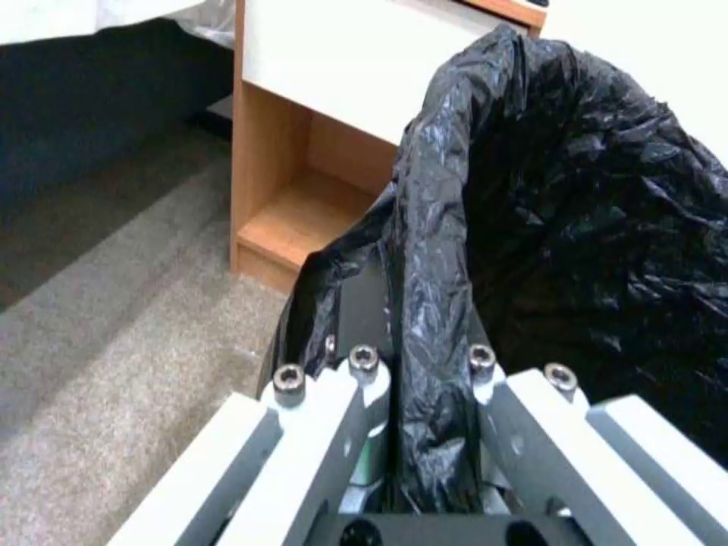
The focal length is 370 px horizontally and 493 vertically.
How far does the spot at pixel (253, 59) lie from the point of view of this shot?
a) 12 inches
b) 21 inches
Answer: b)
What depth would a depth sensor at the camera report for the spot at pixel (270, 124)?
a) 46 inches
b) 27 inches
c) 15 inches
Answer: b)
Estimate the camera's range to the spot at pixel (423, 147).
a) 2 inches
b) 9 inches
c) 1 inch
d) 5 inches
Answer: d)
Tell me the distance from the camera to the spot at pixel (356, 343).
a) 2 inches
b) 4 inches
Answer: b)
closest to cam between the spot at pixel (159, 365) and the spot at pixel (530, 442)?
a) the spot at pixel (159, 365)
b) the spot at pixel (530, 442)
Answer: b)
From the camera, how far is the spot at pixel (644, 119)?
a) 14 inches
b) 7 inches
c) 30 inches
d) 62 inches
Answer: b)
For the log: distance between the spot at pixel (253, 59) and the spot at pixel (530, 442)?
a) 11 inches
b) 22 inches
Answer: b)
